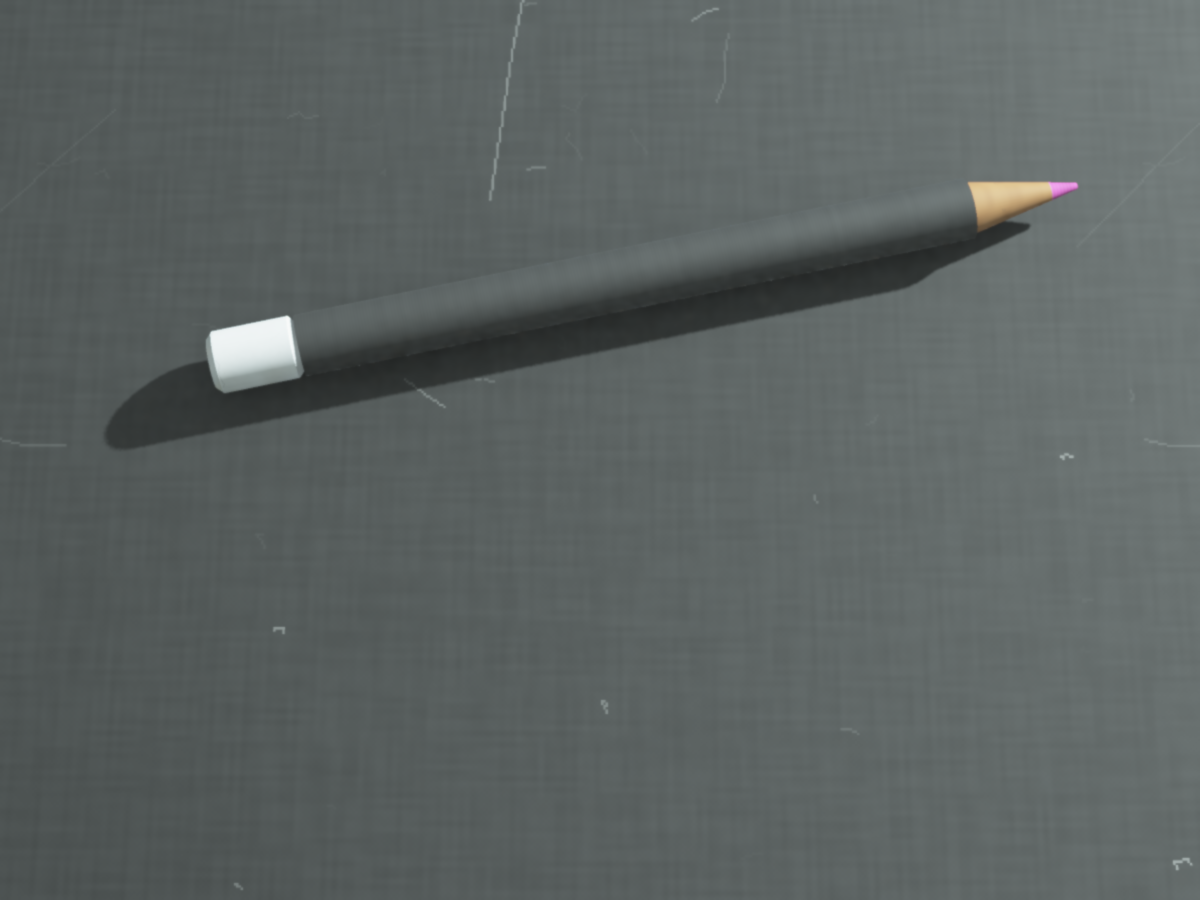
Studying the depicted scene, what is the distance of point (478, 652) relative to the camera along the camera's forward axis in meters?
0.333

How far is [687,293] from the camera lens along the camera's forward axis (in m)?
0.342

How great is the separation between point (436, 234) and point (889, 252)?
71 millimetres

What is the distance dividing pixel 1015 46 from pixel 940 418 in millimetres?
65

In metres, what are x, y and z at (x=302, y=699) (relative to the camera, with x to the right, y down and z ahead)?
(-0.044, 0.037, 0.331)

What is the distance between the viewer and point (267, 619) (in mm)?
334

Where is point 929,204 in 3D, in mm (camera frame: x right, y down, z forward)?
(51, -38, 342)

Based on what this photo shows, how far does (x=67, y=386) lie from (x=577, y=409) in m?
0.079

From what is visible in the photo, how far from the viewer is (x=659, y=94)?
0.358 metres

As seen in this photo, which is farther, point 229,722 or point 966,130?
point 966,130

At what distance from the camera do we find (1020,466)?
34.0 cm

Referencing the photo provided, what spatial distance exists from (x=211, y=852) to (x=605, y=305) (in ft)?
0.329

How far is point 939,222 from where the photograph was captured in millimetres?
342

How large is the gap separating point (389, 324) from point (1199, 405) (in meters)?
0.125

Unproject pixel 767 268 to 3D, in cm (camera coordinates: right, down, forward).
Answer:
(2.6, -2.8, 34.1)

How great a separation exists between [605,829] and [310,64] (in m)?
0.131

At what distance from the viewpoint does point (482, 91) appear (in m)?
0.358

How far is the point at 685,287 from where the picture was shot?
0.341 metres

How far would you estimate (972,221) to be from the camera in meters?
0.343
